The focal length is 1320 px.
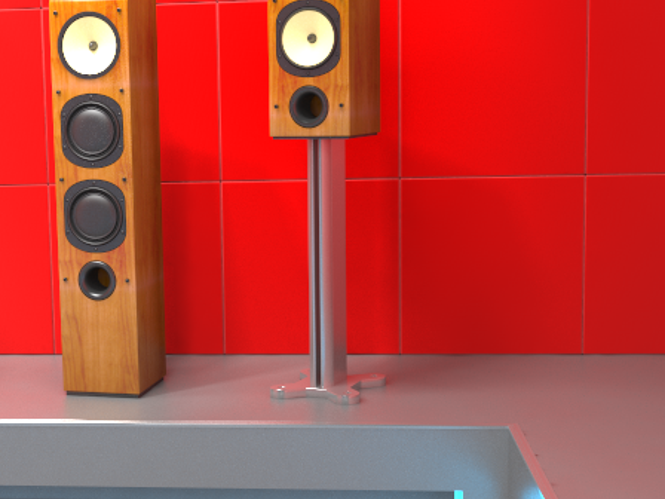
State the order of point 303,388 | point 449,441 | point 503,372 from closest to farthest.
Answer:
point 449,441, point 303,388, point 503,372

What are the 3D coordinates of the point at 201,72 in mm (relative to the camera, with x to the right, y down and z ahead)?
(-368, -498, 3684)

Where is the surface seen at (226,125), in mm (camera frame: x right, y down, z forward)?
(-299, -349, 3704)

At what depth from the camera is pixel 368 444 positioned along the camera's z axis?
3.00 meters

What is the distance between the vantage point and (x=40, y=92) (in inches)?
145

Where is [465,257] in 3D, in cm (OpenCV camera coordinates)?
(36, 2, 375)

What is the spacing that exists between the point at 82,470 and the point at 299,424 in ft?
1.70

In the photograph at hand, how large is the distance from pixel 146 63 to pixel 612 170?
1.32 m

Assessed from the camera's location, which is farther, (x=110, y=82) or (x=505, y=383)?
(x=505, y=383)

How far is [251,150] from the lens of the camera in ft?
12.2

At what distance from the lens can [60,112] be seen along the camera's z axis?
3188mm

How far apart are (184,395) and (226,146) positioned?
0.79 meters

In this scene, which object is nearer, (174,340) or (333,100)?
(333,100)

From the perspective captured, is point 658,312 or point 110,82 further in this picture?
point 658,312

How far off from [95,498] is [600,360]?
1432 millimetres

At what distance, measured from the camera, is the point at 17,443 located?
3.01 m

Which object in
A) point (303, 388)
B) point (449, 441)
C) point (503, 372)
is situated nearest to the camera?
point (449, 441)

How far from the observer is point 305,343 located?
3.78 m

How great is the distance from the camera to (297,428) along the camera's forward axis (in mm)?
3001

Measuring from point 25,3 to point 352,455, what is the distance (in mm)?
1614

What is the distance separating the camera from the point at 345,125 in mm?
3127

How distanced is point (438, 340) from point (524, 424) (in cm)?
78

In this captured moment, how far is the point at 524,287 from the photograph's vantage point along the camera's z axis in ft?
12.3
